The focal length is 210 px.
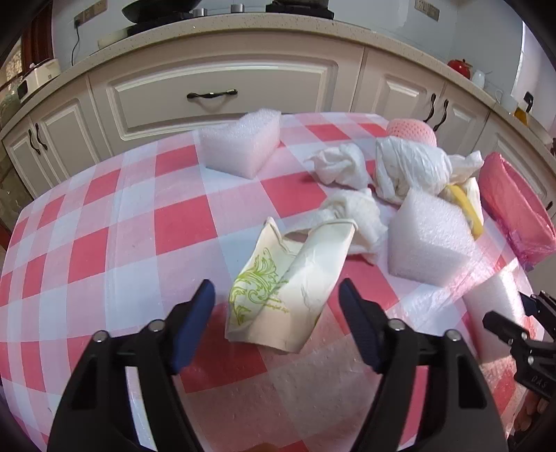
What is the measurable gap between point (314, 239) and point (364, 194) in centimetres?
6.6

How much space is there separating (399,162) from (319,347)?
0.576ft

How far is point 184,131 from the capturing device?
519mm

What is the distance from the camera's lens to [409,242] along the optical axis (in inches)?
5.23

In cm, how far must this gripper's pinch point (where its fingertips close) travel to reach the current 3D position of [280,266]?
1.6

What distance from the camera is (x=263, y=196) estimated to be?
0.685ft

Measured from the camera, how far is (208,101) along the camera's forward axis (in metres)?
0.46

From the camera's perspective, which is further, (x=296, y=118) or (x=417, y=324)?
(x=296, y=118)

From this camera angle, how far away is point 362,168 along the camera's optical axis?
0.19 meters

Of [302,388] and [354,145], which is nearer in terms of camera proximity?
[302,388]

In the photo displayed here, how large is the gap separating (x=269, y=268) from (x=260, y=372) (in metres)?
0.07

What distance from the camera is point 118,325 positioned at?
12.0cm

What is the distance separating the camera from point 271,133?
22.1 centimetres

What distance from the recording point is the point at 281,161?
0.25 metres

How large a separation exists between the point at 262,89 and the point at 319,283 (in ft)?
1.67

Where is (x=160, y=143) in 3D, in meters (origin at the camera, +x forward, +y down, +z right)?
(0.272, -0.130, -0.177)

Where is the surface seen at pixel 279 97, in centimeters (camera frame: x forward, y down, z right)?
(47.1, -33.1, 0.7)

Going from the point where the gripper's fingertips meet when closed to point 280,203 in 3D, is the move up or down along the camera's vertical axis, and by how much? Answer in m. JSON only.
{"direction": "up", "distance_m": 0.059}

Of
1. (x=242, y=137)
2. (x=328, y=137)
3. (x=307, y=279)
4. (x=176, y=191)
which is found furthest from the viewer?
(x=328, y=137)

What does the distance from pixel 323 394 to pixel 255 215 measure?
15.7cm

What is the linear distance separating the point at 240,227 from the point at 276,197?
1.95 inches

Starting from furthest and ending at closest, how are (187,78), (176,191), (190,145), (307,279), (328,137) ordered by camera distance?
(187,78)
(328,137)
(190,145)
(176,191)
(307,279)

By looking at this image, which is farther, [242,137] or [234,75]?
[234,75]

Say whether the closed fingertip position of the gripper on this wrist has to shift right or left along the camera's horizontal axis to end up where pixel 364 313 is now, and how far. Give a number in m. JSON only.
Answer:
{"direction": "right", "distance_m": 0.039}

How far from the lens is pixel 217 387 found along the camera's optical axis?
10.5 cm

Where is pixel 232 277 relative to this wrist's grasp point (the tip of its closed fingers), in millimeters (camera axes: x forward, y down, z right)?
(25, 2, -33)

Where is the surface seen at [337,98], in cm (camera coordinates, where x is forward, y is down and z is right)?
(47.5, -34.2, 16.1)
